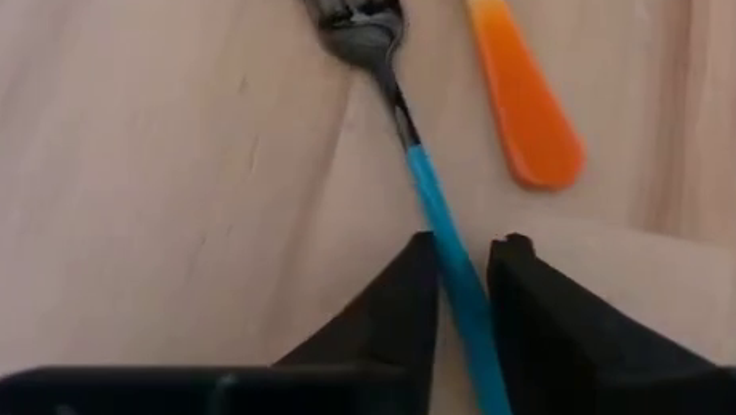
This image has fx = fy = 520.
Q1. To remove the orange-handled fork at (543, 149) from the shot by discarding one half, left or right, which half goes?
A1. right

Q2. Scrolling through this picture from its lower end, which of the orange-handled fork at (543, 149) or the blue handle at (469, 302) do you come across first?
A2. the blue handle

